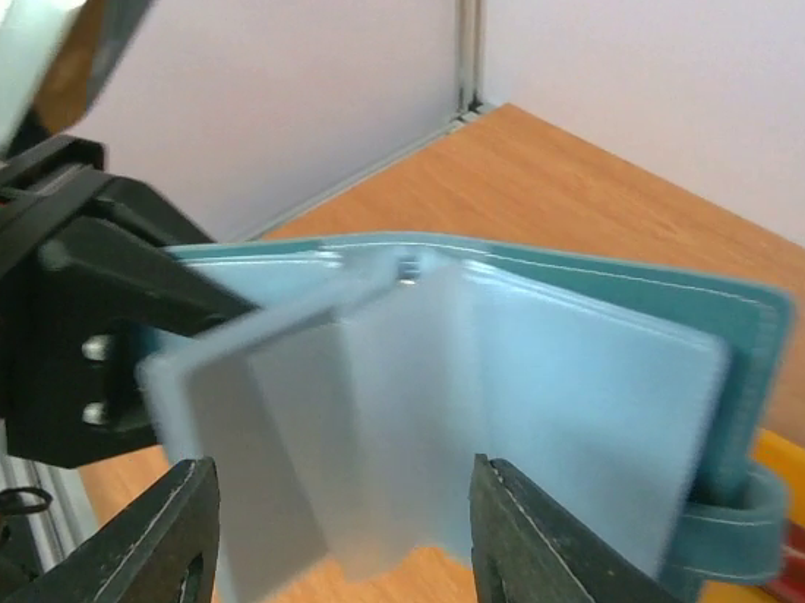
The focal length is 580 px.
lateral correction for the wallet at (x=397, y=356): Right 0.011 m
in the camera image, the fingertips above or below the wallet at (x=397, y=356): Below
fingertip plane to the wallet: 0.035 m
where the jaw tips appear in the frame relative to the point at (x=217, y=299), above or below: Below
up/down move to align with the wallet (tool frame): Up 0.004 m
